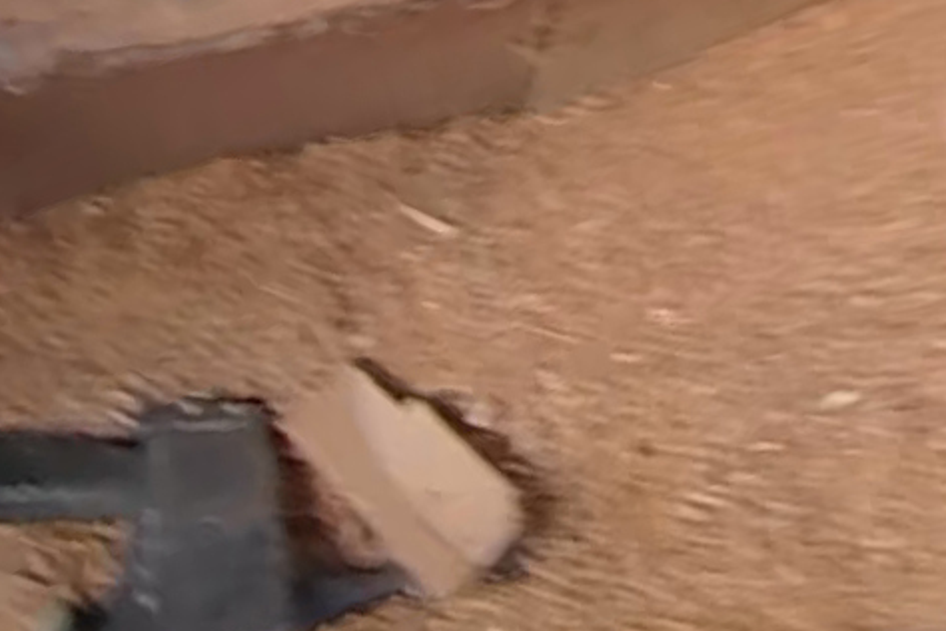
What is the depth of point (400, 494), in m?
0.523
